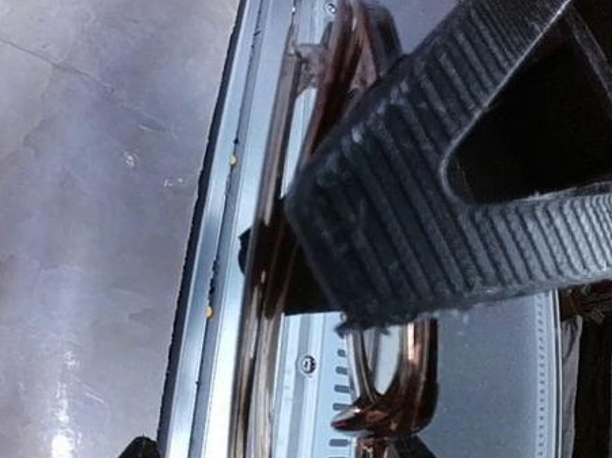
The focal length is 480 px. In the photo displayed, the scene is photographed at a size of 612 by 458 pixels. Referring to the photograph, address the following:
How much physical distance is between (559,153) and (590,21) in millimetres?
22

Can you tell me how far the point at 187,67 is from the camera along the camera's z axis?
0.251 metres

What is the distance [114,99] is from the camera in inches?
8.38

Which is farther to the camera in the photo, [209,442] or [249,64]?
[249,64]

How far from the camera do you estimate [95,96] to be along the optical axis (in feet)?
0.676

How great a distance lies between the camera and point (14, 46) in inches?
7.04

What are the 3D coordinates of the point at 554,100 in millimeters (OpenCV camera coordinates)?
(40, -20, 67)

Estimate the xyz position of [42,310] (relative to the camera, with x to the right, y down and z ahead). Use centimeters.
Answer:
(-10.3, 3.3, 16.8)

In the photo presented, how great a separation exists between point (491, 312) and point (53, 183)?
41.0 centimetres

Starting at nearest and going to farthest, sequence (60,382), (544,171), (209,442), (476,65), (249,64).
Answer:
(476,65)
(544,171)
(60,382)
(209,442)
(249,64)

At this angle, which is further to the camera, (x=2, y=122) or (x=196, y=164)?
(x=196, y=164)

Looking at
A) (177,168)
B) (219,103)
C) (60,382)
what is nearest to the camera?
(60,382)

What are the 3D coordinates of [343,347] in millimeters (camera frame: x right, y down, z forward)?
(23, 71, 281)

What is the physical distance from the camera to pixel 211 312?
0.740ft

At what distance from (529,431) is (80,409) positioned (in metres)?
0.488

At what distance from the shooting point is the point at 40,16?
0.625 feet

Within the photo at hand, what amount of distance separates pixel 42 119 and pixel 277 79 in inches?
6.33

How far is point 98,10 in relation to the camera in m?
0.216

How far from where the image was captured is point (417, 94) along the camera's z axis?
4.5 cm

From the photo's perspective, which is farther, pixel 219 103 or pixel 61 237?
pixel 219 103

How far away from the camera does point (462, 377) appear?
1.243 feet

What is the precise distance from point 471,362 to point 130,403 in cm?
30.8

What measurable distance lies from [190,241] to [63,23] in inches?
5.02
